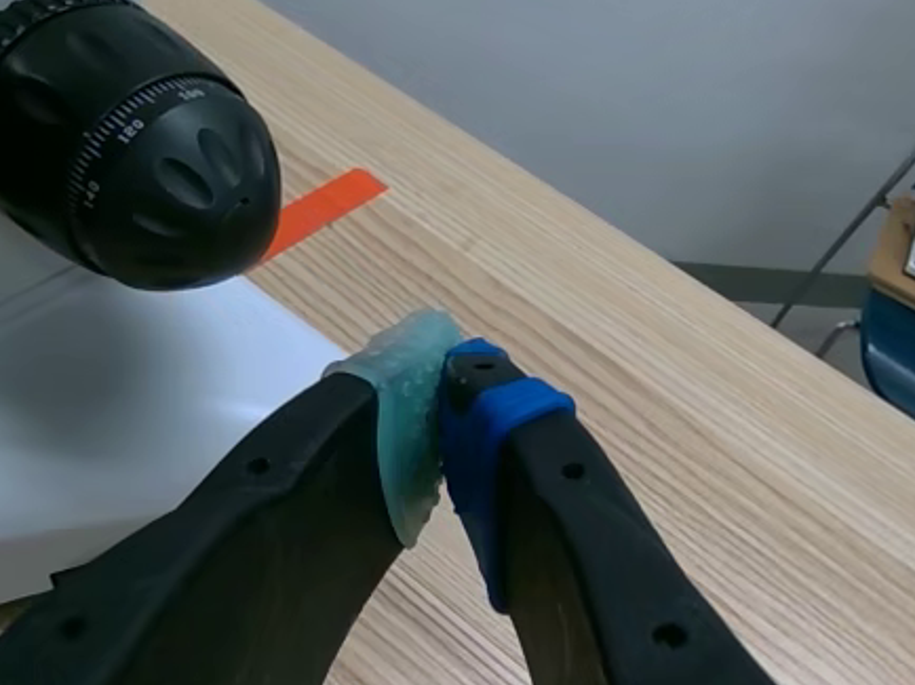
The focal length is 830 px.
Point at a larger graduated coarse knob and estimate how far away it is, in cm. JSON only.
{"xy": [53, 89], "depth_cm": 16.1}
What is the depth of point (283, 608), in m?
0.088
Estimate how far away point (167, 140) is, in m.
0.162
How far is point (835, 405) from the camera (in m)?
0.357
